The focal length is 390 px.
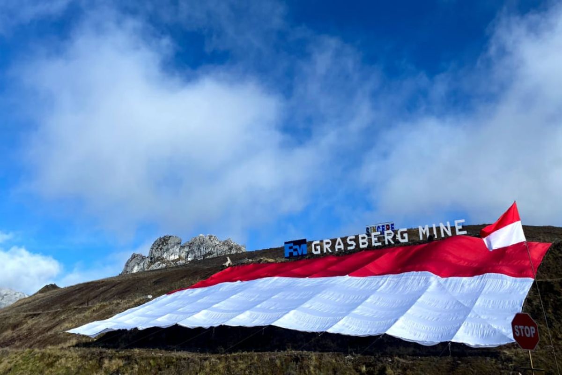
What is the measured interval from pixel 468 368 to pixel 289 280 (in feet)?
45.3

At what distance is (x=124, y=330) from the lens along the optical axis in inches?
1137

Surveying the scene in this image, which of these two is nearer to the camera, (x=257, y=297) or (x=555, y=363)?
(x=555, y=363)

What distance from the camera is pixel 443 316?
16.0 meters

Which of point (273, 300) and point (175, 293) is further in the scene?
point (175, 293)

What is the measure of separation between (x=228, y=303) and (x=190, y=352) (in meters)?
3.65

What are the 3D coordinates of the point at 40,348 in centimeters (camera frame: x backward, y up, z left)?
(-2994, -1236, 1849)

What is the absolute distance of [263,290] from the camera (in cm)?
2506

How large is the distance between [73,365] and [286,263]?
15.9 meters

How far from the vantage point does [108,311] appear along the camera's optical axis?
35969mm

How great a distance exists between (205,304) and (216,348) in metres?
3.83

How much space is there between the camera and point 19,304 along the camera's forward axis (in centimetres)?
6438

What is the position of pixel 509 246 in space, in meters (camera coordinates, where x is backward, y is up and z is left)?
(-20.80, -3.17, -12.25)

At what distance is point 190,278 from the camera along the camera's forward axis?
44.7 metres

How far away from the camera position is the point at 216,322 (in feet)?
70.3

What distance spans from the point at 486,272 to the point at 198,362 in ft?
48.1

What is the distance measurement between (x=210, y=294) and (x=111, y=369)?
29.1 feet

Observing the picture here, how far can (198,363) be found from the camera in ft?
59.8

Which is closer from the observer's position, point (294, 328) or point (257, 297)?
point (294, 328)

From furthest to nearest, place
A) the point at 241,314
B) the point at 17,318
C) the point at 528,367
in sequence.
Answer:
the point at 17,318 > the point at 241,314 > the point at 528,367

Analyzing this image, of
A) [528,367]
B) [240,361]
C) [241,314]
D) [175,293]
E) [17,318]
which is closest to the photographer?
[528,367]

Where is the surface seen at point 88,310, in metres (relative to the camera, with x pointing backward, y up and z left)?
(-39.75, -12.53, 19.72)

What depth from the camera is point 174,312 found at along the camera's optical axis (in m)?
24.9
